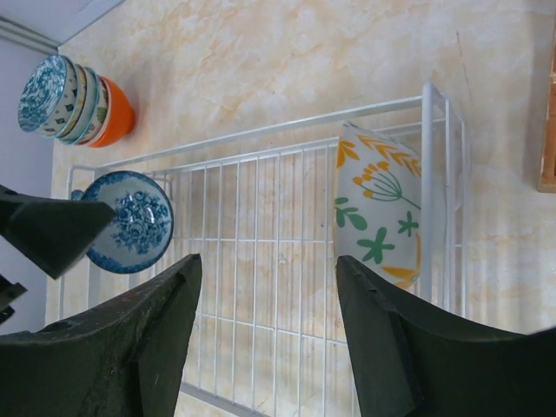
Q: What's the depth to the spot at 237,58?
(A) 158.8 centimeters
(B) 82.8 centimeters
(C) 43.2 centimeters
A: (C)
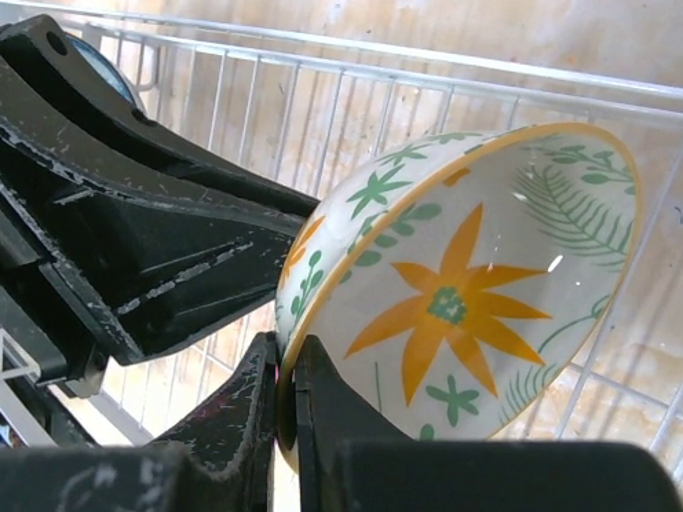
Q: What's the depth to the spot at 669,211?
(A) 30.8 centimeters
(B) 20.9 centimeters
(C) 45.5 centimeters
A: (B)
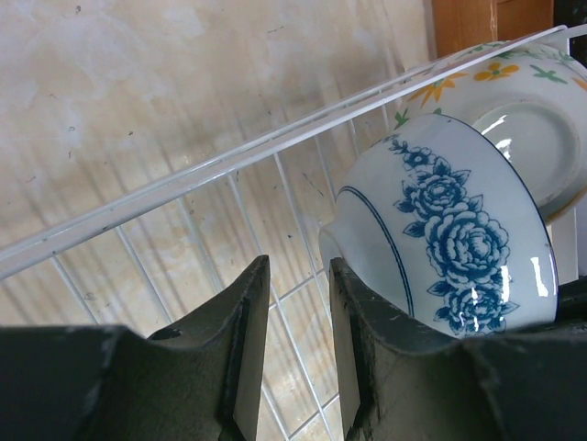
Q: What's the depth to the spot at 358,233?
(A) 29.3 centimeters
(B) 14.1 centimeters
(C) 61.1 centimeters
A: (B)
